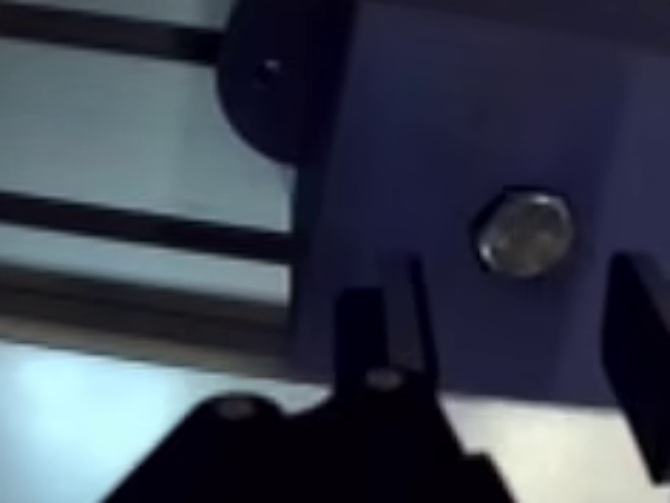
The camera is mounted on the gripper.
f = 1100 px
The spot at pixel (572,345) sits 8.1 inches from the camera.
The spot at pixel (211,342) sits 11.1 inches from the camera.
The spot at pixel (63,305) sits 11.1 inches from the camera.
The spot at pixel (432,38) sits 6.9 inches from the camera.
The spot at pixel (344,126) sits 7.1 inches from the camera.
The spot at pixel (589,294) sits 7.9 inches from the camera.
